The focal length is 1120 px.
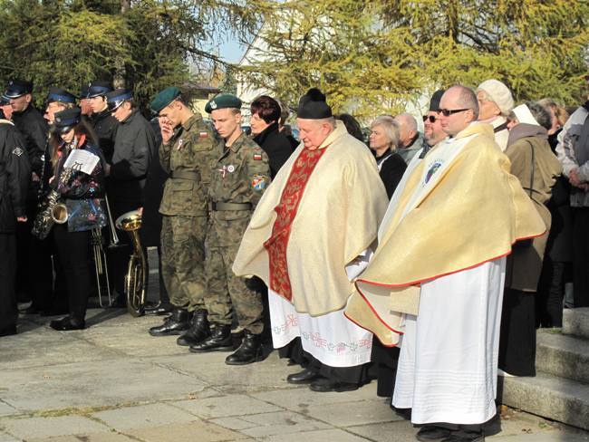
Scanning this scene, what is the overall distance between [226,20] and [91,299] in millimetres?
11723

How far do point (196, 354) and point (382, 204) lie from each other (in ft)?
6.65

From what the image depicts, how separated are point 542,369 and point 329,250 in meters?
1.53

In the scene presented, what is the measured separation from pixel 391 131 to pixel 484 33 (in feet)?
55.0

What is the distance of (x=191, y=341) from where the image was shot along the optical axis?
872cm

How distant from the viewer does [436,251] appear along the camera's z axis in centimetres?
585

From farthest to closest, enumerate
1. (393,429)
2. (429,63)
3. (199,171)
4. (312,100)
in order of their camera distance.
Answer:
(429,63) → (199,171) → (312,100) → (393,429)

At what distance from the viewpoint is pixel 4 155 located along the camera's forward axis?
359 inches

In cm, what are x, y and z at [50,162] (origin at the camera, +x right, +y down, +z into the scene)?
(-215, -51, 980)

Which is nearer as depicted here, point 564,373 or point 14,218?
point 564,373

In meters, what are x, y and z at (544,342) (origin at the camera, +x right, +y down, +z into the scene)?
(1.54, 0.75, 6.88)

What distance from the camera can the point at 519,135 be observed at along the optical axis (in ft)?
24.2

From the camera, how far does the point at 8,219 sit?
9.04 m

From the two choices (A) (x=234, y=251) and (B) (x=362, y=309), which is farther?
(A) (x=234, y=251)

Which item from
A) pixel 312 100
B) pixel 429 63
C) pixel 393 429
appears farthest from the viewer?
pixel 429 63

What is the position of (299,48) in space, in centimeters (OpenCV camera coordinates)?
(10, -354, 2286)

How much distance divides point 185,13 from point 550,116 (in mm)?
13876

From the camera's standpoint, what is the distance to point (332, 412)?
6586 mm

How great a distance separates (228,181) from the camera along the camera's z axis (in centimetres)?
824

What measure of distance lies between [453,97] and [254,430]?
2.13 meters

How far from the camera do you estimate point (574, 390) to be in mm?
6344

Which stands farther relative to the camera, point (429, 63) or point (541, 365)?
point (429, 63)

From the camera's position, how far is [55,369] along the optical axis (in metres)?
7.84
